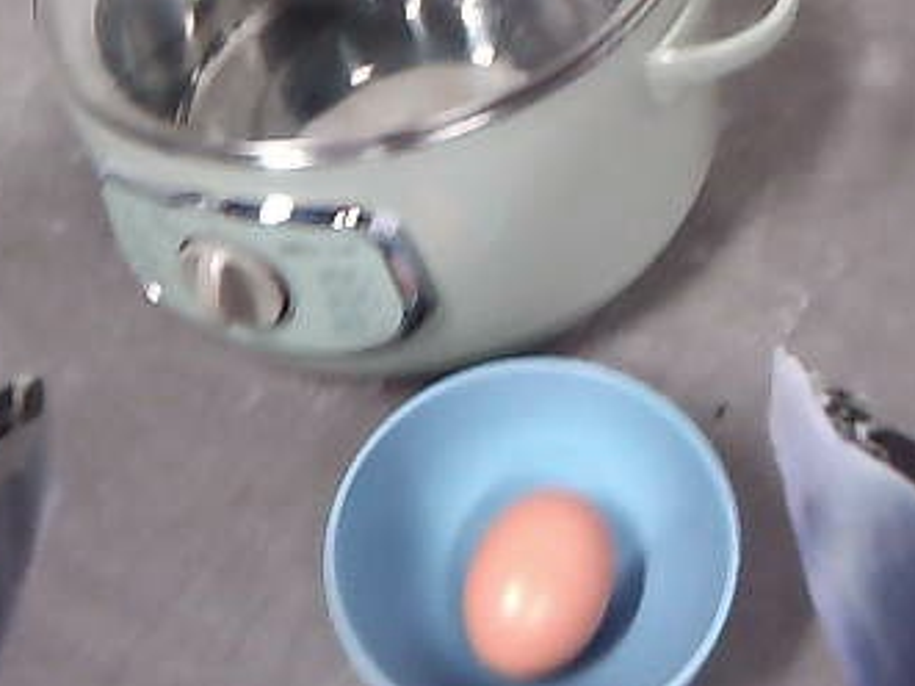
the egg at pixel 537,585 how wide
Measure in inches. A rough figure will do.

2 in

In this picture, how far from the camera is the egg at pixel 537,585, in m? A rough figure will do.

0.37 m

